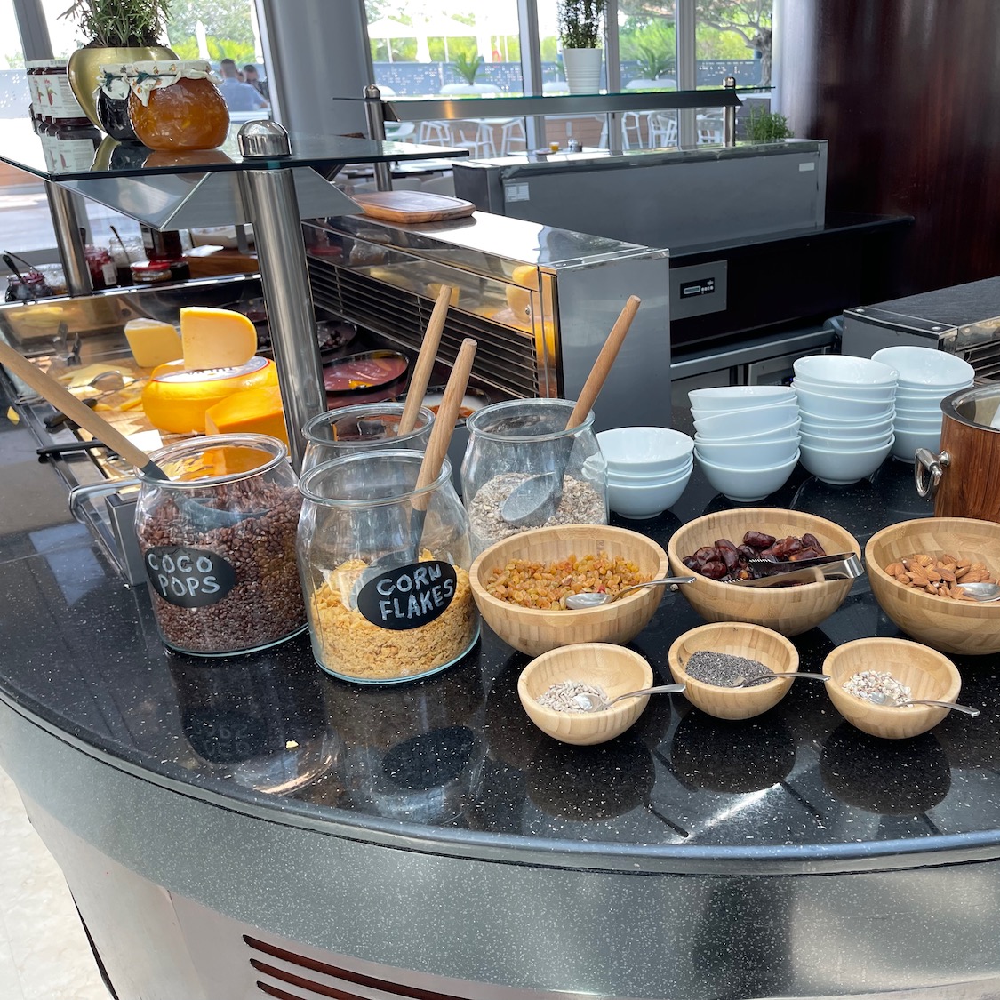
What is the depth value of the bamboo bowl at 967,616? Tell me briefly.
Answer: Roughly 1.19m.
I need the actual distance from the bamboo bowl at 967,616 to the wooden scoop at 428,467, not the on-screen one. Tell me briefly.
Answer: Approximately 0.49m.
